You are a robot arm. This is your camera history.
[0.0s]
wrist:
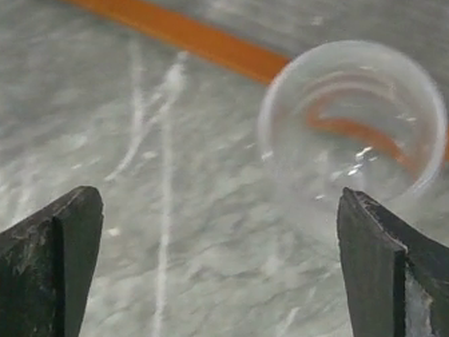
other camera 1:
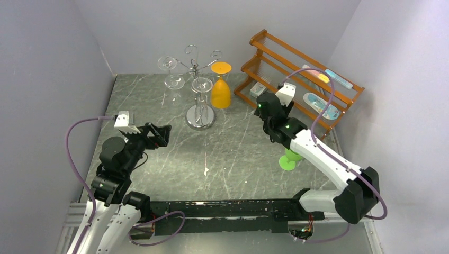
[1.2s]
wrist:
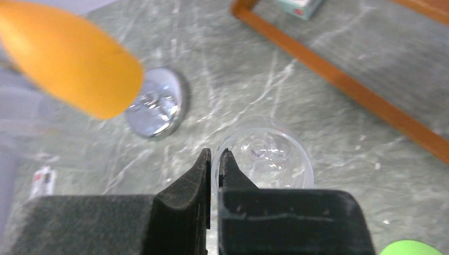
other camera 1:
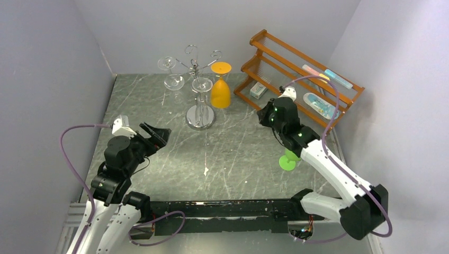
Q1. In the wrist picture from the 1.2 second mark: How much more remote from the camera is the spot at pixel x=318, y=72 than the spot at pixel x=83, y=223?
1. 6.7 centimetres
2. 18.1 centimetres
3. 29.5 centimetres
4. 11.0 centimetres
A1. 3. 29.5 centimetres

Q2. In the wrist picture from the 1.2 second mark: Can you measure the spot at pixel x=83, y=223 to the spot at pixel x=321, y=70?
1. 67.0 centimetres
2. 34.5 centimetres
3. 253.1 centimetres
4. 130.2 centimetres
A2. 2. 34.5 centimetres

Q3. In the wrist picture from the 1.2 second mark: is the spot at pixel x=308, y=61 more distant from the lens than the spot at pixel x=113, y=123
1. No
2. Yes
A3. 1. No

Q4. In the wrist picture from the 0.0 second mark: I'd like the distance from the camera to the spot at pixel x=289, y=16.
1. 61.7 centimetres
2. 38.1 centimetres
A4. 2. 38.1 centimetres

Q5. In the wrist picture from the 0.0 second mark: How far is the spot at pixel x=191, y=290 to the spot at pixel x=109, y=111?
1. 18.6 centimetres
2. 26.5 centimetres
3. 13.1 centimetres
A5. 3. 13.1 centimetres

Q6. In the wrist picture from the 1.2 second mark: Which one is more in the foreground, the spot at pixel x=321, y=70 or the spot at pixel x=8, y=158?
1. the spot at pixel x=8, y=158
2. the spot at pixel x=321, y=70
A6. 2. the spot at pixel x=321, y=70

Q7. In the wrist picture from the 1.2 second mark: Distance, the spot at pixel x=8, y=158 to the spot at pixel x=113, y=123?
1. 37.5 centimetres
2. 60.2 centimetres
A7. 1. 37.5 centimetres

